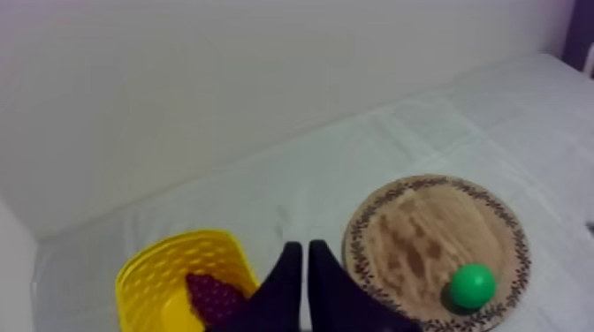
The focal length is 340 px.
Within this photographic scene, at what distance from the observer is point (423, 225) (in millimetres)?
539

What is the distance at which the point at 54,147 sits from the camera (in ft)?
1.666

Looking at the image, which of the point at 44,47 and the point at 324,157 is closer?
the point at 44,47

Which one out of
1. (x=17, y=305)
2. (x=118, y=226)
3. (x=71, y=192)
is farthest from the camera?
(x=118, y=226)

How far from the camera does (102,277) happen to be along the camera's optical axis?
1.799 feet

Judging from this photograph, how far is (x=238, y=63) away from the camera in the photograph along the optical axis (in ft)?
1.924

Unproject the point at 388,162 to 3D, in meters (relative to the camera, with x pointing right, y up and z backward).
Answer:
(0.182, 0.014, -0.665)

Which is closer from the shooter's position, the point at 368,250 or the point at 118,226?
the point at 368,250

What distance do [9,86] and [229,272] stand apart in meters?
0.490

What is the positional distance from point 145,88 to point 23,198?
1.137 ft

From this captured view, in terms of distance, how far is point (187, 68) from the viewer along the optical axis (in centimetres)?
55.2

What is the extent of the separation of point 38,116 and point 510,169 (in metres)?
0.896

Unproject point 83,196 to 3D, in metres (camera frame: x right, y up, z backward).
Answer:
(-0.424, -0.055, -0.584)

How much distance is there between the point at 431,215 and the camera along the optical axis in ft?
1.807

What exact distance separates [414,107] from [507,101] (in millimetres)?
266

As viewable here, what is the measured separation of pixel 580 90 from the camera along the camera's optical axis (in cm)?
74.1

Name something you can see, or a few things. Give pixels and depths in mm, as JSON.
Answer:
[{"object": "pear", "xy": [473, 285], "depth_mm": 401}, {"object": "basket", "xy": [150, 270], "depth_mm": 438}]

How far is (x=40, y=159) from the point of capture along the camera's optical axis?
504mm
